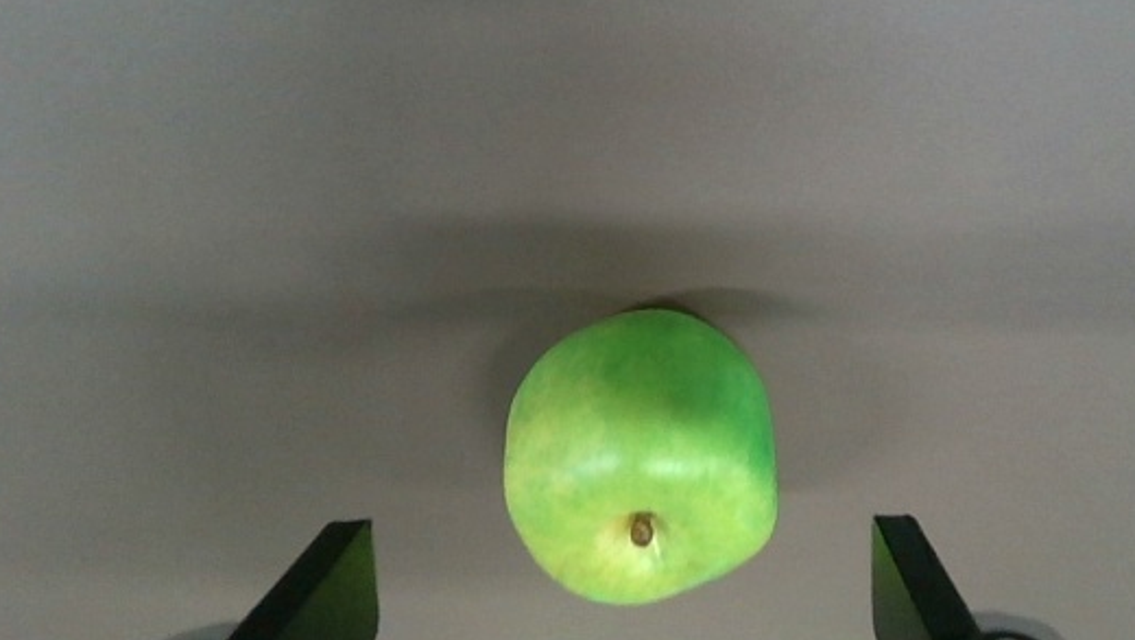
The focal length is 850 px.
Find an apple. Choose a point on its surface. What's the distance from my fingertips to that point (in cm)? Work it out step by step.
Where the fingertips would meet: pixel (623, 534), depth: about 16.4 cm
Apple: pixel (638, 435), depth: about 21.6 cm
Forward = object depth - fingertip depth = 21.6 - 16.4 = 5.2 cm
Right of the fingertips: about 0.0 cm
Down from the fingertips: about -0.6 cm
Distance = sqrt(forward^2 + right^2 + down^2) = sqrt(5.2^2 + 0.0^2 + (-0.6)^2) = 5.2 cm
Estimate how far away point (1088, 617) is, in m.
0.326
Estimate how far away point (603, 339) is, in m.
0.241
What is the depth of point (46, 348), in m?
0.287
